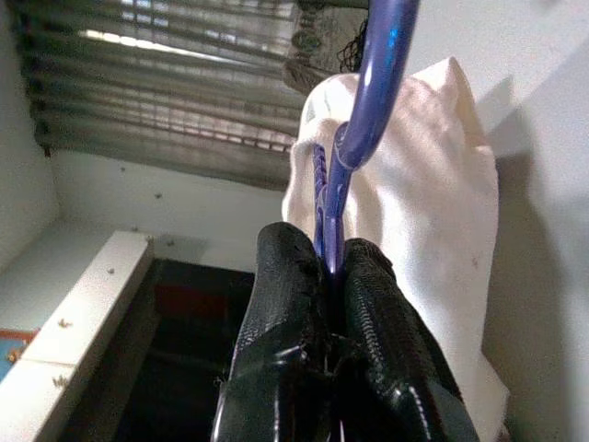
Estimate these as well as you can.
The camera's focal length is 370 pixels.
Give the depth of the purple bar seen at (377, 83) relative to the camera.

roughly 59 mm

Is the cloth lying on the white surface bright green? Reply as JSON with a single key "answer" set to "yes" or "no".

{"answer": "no"}

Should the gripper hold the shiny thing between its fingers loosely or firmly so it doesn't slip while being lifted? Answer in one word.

Firmly

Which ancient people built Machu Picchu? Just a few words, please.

the Inca

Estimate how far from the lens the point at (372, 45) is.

roughly 57 mm

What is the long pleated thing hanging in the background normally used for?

covering a window

